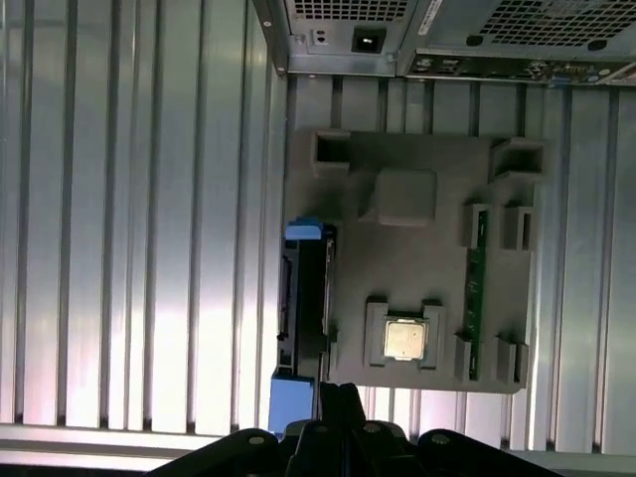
<question>width of the small chip? [m]</question>
<answer>0.033 m</answer>
<question>Depth reading at the small chip? [m]</question>
<answer>0.323 m</answer>
